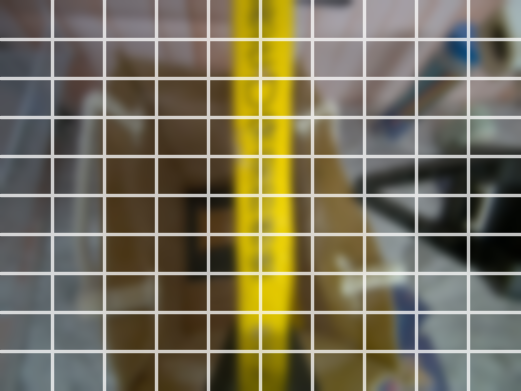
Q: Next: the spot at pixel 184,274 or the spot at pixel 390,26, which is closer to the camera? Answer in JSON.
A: {"estimate": "spot at pixel 184,274"}
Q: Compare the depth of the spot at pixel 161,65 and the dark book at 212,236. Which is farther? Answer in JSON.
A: {"estimate": "dark book at 212,236"}
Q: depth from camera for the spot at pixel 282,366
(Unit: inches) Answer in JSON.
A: {"estimate_in": 2.4}
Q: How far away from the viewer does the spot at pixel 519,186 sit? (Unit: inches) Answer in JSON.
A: {"estimate_in": 4.3}
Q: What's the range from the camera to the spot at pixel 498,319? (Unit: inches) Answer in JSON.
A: {"estimate_in": 14.7}
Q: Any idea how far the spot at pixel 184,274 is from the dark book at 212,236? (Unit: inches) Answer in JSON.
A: {"estimate_in": 2.6}
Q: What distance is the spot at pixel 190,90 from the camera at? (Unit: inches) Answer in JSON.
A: {"estimate_in": 9.0}
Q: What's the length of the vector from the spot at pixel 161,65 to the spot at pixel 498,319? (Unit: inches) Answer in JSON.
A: {"estimate_in": 24.4}
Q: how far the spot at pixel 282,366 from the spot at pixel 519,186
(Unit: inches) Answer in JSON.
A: {"estimate_in": 5.6}
